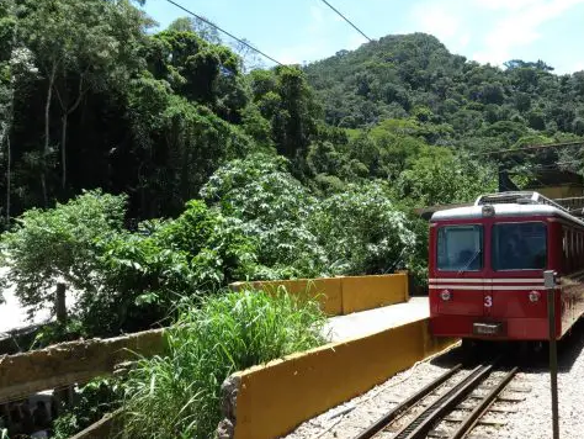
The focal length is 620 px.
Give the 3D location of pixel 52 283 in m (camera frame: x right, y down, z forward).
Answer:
(-4.45, 1.18, 11.58)

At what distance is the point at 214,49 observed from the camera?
52.2m

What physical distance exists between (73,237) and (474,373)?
7.46 meters

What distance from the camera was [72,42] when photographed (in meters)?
35.9

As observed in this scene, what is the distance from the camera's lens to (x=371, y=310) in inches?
744

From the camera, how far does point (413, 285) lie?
975 inches

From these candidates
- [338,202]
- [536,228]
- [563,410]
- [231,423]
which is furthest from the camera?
[338,202]

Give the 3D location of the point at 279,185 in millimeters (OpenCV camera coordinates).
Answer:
(-369, -970, 17787)

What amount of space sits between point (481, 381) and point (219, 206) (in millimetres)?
9262

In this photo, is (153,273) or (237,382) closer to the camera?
(237,382)

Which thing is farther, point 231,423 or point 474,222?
point 474,222

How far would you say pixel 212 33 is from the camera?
2693 inches

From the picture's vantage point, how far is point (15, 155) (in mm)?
37714

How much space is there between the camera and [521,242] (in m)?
10.4

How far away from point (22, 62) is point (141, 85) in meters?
8.66

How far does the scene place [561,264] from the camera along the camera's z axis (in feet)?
34.7

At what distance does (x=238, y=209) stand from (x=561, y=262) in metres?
8.79

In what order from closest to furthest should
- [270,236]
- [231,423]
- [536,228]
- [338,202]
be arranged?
[231,423] → [536,228] → [270,236] → [338,202]

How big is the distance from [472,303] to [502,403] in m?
2.56

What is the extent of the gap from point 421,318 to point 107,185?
112 feet

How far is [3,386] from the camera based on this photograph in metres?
6.76

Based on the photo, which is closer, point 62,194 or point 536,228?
point 536,228

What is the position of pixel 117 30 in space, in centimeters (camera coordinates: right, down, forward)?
(-1037, -1125, 3731)
